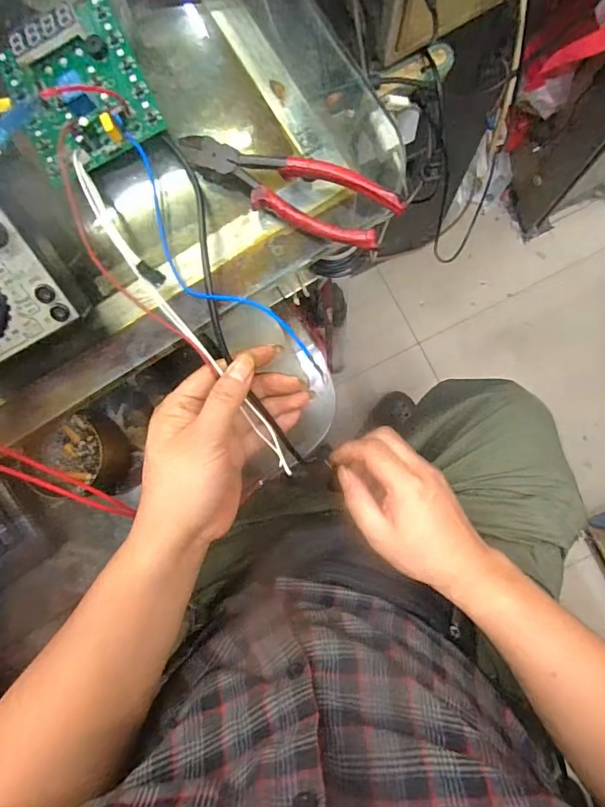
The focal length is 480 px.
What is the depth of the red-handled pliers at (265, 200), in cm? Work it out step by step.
Edge pixels: (177, 140), (400, 215)
Physical size parallel to the image plane ~ 15.6 cm
Apparent size = sqrt((400 - 177)**2 + (215 - 140)**2) = 235 px
Depth = focal length * physical size / apparent size = 480 * 15.6 / 235 = 31.9 cm
